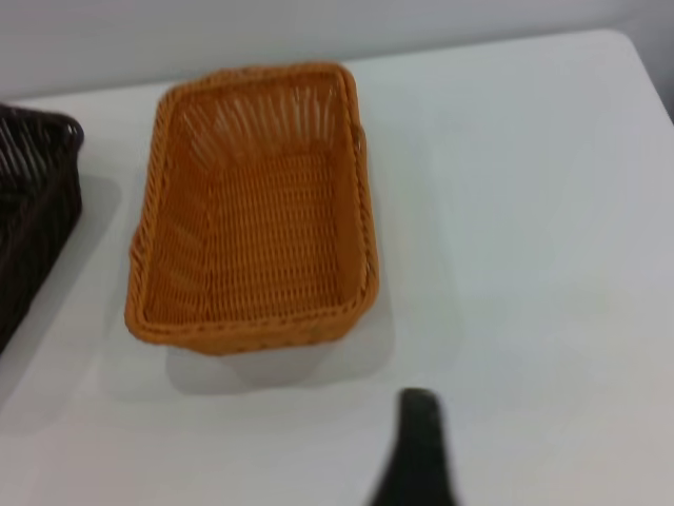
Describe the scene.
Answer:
An empty orange-brown woven basket sits on a white surface. Part of a dark basket is visible at the left edge, and a blurry dark shape, probably part of the gripper, shows at the bottom. The right side of the surface is clear.
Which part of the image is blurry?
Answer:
The dark shape at the bottom
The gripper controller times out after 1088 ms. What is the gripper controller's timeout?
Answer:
The timeout is 1088 ms.
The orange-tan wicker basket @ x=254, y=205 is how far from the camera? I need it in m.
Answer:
roughly 0.637 m
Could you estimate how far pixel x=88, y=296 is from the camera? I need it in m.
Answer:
roughly 0.602 m
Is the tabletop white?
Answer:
Yes, the tabletop is white.
